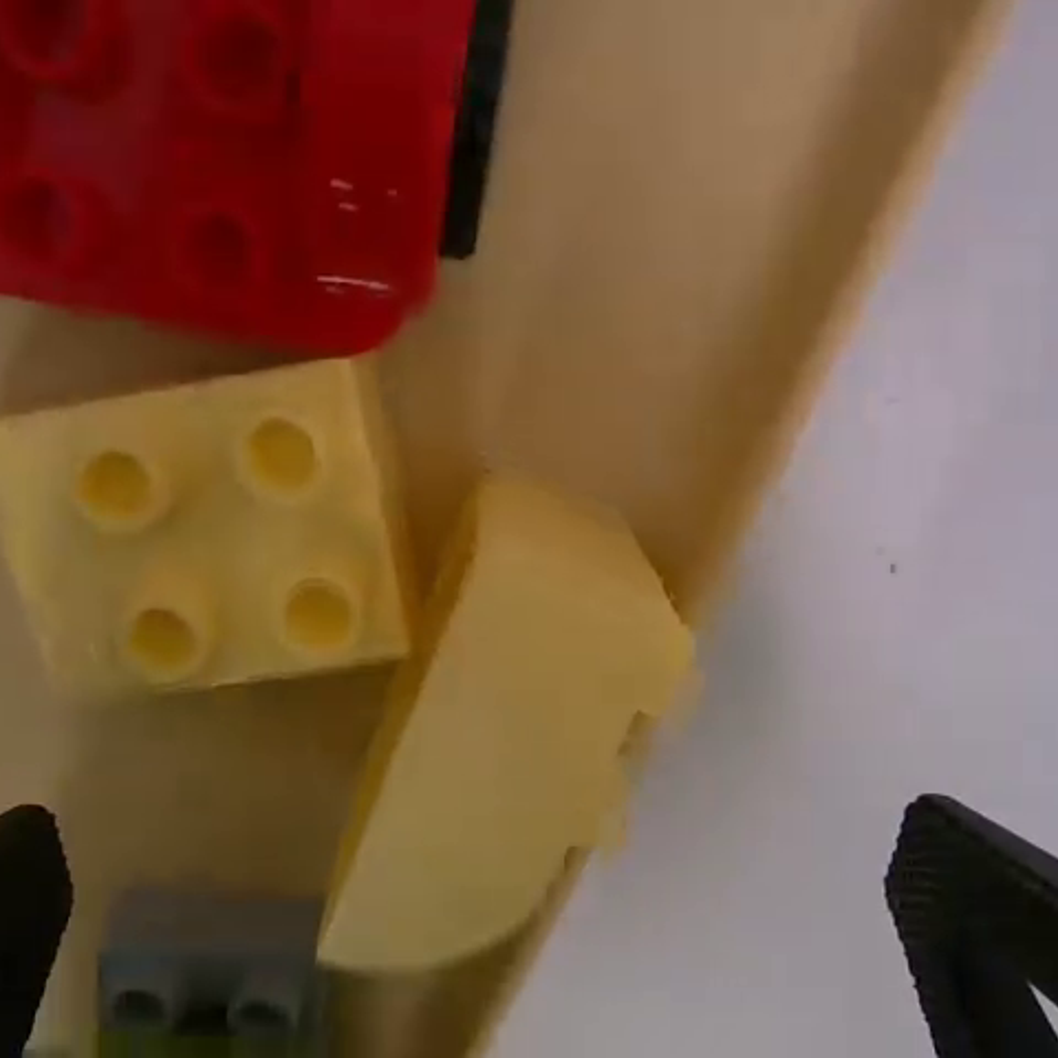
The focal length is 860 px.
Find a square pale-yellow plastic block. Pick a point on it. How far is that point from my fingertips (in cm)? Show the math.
Where the fingertips would meet: pixel (481, 849), depth ≈ 9.5 cm
Square pale-yellow plastic block: pixel (201, 534), depth ≈ 8.8 cm
Forward = object depth - fingertip depth = 8.8 - 9.5 = -0.7 cm
Right of the fingertips ≈ -2.9 cm
Down from the fingertips ≈ -3.5 cm
Total distance = √(forward² + right² + down²) = √((-0.7)² + (-2.9)² + (-3.5)²) = 4.6 cm
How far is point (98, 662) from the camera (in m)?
0.09
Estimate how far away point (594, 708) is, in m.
0.08
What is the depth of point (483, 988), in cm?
12.5
